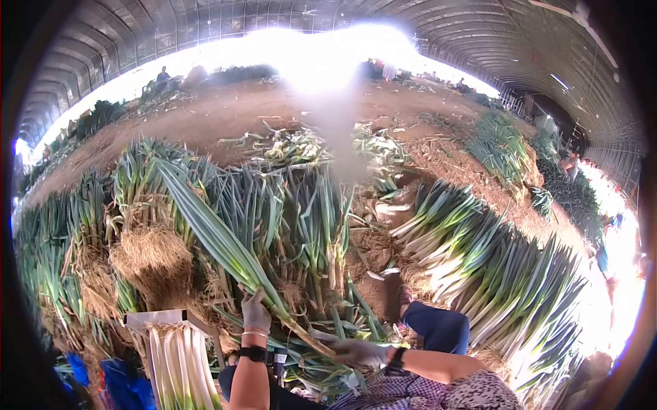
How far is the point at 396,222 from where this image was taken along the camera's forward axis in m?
1.301

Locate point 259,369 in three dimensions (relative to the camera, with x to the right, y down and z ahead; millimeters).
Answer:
(-148, 325, 309)

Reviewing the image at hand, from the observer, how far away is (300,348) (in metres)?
0.625

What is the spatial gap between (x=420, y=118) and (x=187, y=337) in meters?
4.297

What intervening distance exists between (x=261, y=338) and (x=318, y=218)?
2.635ft

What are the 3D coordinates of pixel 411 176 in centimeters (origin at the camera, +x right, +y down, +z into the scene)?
(67.8, -27.5, 174.5)

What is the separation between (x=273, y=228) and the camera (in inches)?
39.76

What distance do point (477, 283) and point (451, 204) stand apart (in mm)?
615

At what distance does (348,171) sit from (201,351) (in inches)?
55.98

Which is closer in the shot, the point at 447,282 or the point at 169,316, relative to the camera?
the point at 169,316

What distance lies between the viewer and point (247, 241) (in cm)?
91.0

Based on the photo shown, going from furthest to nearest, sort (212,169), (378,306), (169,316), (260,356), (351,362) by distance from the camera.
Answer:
(212,169) → (378,306) → (169,316) → (351,362) → (260,356)

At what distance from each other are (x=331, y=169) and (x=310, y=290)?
3.106ft

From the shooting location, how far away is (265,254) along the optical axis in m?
0.903

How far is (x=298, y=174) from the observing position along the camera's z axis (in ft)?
4.815

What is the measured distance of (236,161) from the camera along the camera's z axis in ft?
5.269

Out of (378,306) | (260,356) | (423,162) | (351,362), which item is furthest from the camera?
(423,162)

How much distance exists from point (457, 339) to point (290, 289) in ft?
2.107

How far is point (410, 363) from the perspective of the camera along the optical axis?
1.083ft

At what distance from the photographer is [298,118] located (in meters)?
2.548

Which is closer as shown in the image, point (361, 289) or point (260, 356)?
point (260, 356)

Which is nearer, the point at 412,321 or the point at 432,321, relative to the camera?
the point at 432,321

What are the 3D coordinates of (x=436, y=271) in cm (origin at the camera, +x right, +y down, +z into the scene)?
(53.2, 33.4, 96.5)
